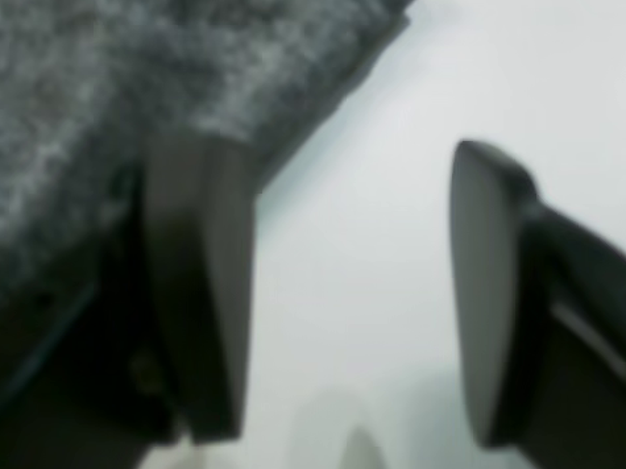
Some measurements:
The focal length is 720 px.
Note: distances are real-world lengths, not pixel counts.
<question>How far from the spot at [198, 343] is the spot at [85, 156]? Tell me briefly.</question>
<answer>Straight line: 8.3 centimeters.</answer>
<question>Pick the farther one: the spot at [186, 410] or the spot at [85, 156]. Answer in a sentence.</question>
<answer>It would be the spot at [85, 156].</answer>
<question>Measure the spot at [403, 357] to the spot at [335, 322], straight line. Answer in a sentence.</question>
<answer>I get 1.7 centimeters.</answer>
